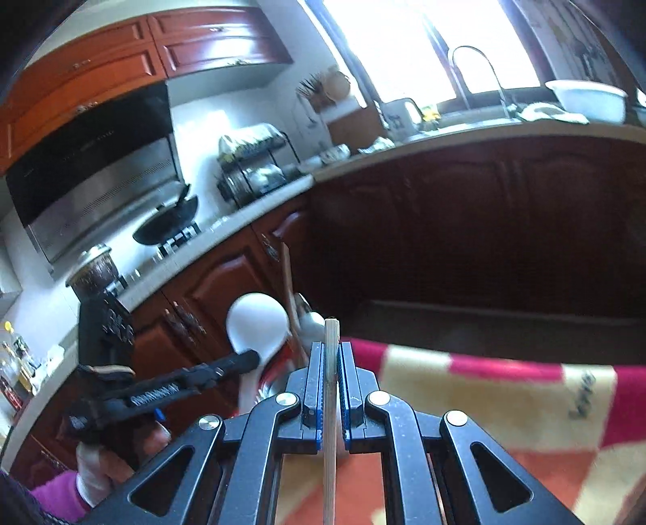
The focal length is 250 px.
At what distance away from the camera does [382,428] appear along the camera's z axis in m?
0.072

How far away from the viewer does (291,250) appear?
1.018 metres

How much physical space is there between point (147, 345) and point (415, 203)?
1049 millimetres

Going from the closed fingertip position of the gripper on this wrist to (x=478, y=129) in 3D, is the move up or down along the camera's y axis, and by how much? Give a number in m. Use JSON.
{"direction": "up", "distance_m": 0.515}

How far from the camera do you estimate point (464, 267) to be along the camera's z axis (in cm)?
89.0

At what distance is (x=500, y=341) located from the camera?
803 millimetres

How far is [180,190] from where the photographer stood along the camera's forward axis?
43.01 inches

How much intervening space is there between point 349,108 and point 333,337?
1.596 m

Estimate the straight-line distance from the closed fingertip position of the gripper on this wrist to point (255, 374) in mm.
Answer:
106

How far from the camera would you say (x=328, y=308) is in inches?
47.14

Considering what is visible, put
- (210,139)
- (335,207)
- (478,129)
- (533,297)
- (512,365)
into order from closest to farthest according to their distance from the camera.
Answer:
(512,365), (478,129), (533,297), (335,207), (210,139)

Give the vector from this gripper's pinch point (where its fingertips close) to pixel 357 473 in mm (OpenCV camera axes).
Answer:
(42, 208, 129)

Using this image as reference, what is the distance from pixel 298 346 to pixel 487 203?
0.784 meters

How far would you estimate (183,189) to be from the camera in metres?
0.663

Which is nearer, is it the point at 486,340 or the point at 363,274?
the point at 486,340

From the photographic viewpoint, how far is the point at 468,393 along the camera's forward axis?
255mm

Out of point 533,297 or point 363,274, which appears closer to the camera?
point 533,297

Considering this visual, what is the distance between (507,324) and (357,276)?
0.789 meters

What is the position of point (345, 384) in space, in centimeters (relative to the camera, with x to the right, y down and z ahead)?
(0.8, 3.8, 9.3)

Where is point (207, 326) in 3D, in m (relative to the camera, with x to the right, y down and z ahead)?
(-0.396, 0.133, 0.766)

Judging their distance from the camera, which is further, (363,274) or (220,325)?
(363,274)

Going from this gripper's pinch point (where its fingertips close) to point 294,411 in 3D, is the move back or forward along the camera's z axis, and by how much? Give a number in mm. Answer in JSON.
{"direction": "back", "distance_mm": 51}

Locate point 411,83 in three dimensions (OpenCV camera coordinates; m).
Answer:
(0.494, -1.165, 1.007)

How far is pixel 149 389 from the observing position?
109mm

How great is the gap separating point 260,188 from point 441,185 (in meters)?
0.915

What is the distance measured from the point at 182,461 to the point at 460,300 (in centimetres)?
114.6

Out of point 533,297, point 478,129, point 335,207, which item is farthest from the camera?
point 335,207
